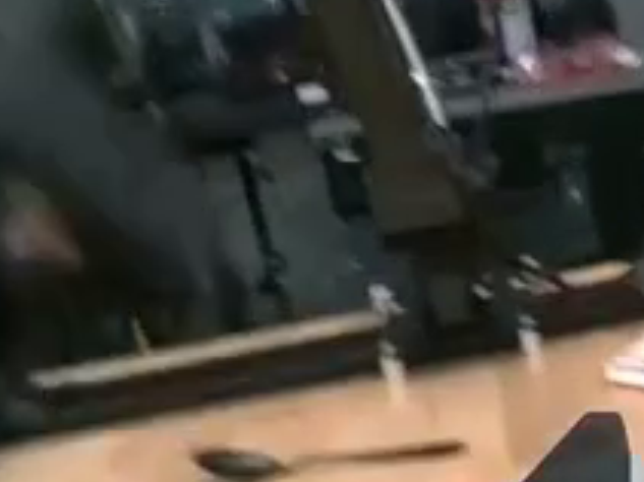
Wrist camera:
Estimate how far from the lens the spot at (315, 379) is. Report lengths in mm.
835
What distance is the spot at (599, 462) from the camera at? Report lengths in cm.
8.5
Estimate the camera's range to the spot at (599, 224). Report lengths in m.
1.248
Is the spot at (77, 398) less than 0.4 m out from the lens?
no
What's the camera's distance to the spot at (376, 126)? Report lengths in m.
0.647
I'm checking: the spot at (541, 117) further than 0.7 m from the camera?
yes
